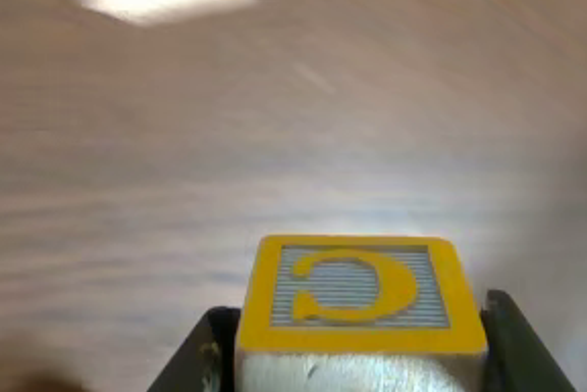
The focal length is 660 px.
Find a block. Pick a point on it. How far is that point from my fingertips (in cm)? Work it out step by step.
Where the fingertips would meet: pixel (337, 342), depth ~ 9.5 cm
Block: pixel (363, 339), depth ~ 7.6 cm
Forward = object depth - fingertip depth = 7.6 - 9.5 = -1.9 cm
Right of the fingertips ~ 0.3 cm
Down from the fingertips ~ -0.7 cm
Total distance = sqrt(forward**2 + right**2 + down**2) = sqrt((-1.9)**2 + 0.3**2 + (-0.7)**2) = 2.0 cm
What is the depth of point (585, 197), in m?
0.274
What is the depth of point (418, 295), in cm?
8.5
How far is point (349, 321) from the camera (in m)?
0.079
